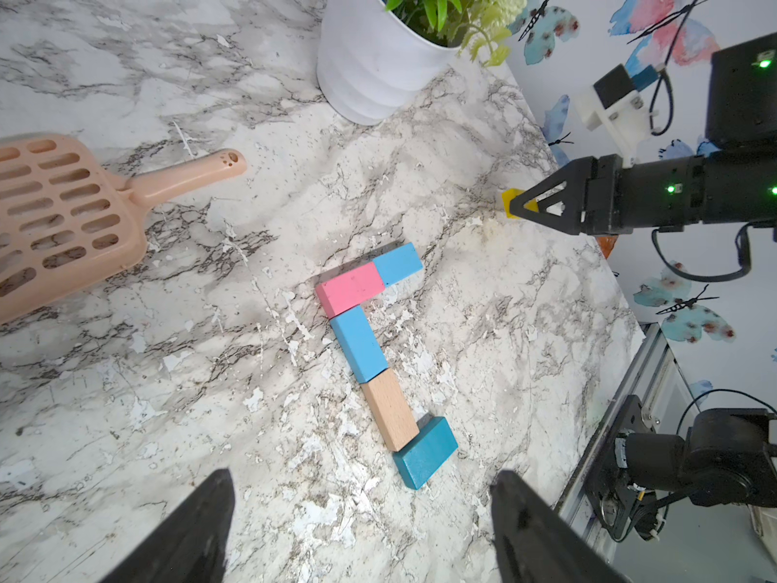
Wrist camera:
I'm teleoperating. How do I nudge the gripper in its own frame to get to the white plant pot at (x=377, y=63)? 15mm right / 130mm up / 282mm forward.
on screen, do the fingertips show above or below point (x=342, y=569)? Above.
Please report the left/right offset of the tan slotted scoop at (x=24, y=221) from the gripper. 192mm left.
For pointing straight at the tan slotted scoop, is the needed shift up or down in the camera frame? Up.
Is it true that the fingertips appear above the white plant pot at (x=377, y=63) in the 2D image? No.
